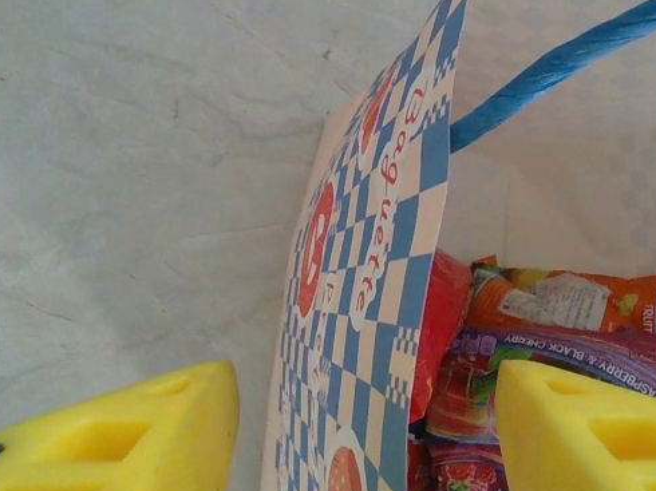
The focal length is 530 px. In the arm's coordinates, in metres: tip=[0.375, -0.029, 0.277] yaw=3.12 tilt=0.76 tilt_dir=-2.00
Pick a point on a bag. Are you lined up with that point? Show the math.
Bag: pixel (655, 165)
Where the gripper would land if it went straight down: (220, 334)
Error right in the picture ≈ 0.213 m
Error up in the picture ≈ 0.091 m
Picture right, in the arm's axes = (cos(yaw), sin(yaw)) = (cos(3.12), sin(3.12)) = (-1.000, 0.022)
Picture up, in the arm's axes = (-sin(yaw), cos(yaw)) = (-0.022, -1.000)
Move = error right * picture right + error up * picture up = 0.213 * (-1.000, 0.022) + 0.091 * (-0.022, -1.000) = (-0.215, -0.086) m
New position = tip + move = (0.375, -0.029) + (-0.215, -0.086) = (0.160, -0.115) m
Distance to move = sqrt((-0.215)^2 + (-0.086)^2) = 0.232 m
Lined up (within 0.02 m)? 0.232 >= 0.02, so no
